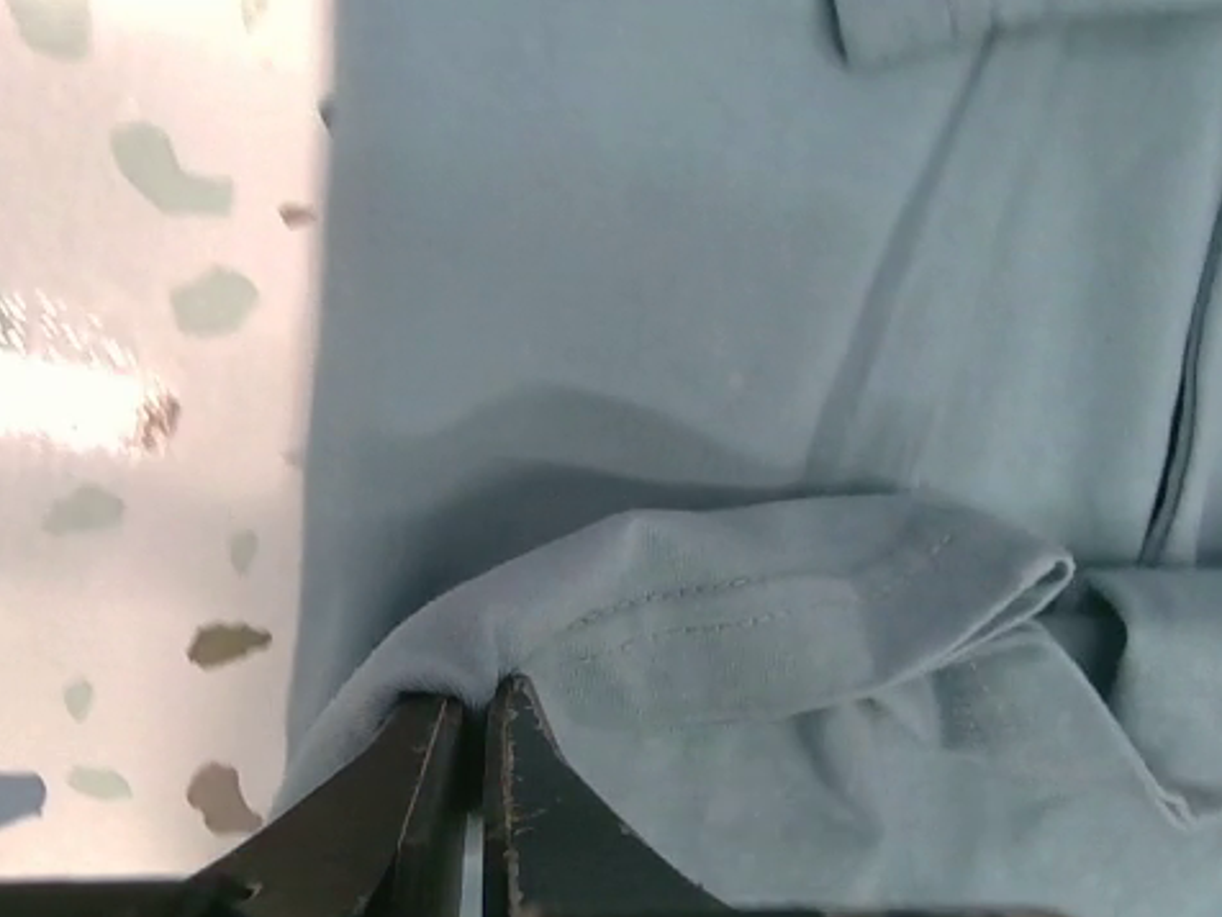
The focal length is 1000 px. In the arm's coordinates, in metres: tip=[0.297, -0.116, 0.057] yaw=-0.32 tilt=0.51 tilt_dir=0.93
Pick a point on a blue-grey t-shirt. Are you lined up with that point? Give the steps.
Blue-grey t-shirt: pixel (725, 288)
Where the gripper would land: (448, 580)
Offset right in the picture ≈ 0.050 m
Offset up in the picture ≈ 0.053 m
Picture right, in the arm's axes = (cos(yaw), sin(yaw)) = (cos(-0.32), sin(-0.32)) = (0.949, -0.315)
Picture up, in the arm's axes = (-sin(yaw), cos(yaw)) = (0.315, 0.949)
Move = offset right × picture right + offset up × picture up = 0.050 × (0.949, -0.315) + 0.053 × (0.315, 0.949) = (0.064, 0.035) m
Goal = tip + move = (0.297, -0.116) + (0.064, 0.035) = (0.361, -0.081) m
Distance to move = √(0.064² + 0.035²) = 0.073 m
Lined up (within 0.02 m)? 0.073 ≥ 0.02, so no
